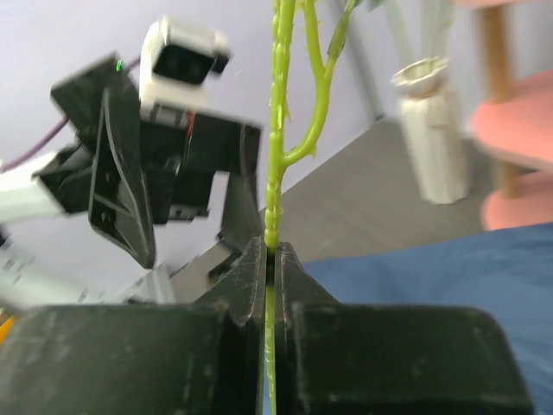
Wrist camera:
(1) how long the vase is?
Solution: Approximately 25 cm.
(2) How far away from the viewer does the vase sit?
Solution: Roughly 49 cm from the viewpoint.
